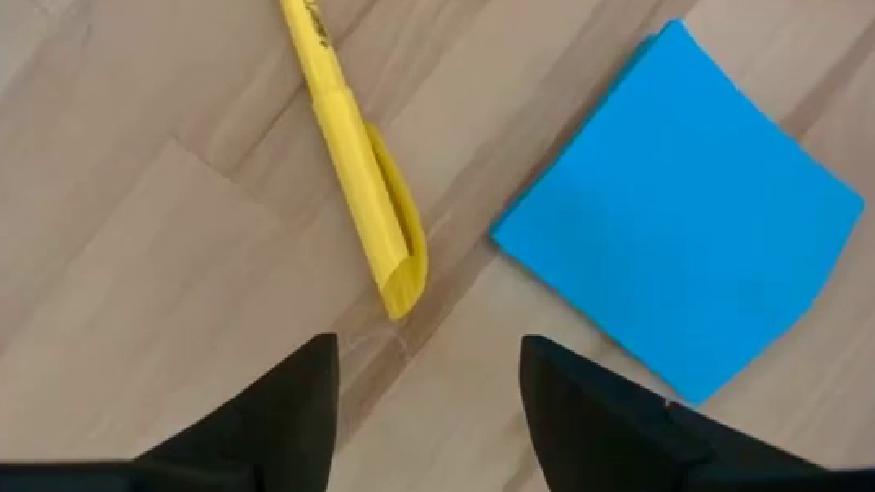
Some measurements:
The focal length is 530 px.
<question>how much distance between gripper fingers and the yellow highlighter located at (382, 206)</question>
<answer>roughly 1.7 inches</answer>
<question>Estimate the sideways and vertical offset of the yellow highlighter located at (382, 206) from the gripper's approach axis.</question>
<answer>0.4 inches to the left / 0.9 inches up</answer>
